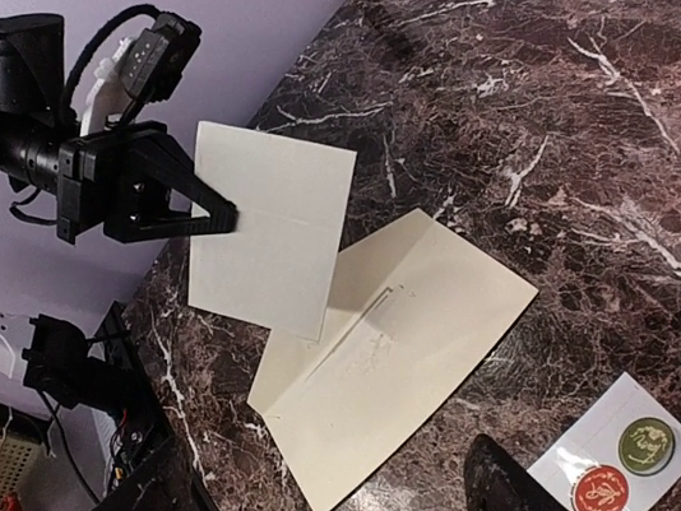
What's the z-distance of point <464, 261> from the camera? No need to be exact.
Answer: 12 inches
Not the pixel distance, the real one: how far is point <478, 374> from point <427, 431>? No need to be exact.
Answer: 2 inches
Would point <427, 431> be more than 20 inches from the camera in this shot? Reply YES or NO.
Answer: NO
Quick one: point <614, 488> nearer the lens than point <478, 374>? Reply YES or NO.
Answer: YES
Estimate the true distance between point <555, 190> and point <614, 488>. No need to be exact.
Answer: 8 inches
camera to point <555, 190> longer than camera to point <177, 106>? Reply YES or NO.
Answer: NO
